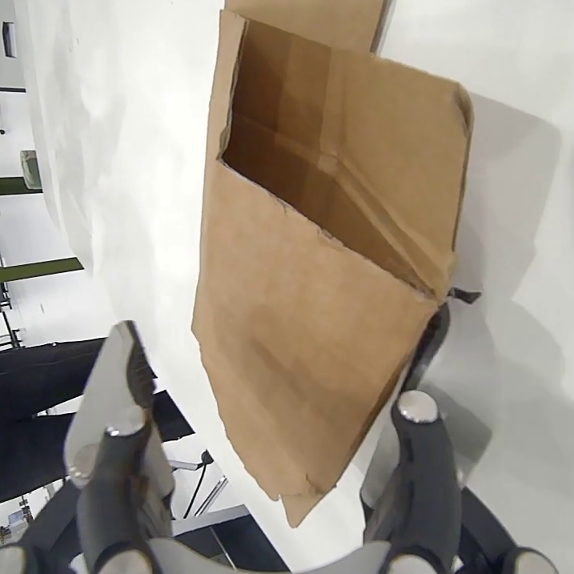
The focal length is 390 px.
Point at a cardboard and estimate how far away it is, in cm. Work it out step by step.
Pixel: (332, 192)
Endpoints: (290, 522), (349, 50)
Apparent span = √((349 − 290)² + (522 − 50)²) = 476 px
Actual span ≈ 16.6 cm
Depth = focal length × actual span ÷ apparent span = 390 × 16.6 ÷ 476 = 13.6 cm
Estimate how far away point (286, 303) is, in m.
0.11
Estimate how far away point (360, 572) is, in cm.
6.1
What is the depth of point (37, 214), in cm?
307.9
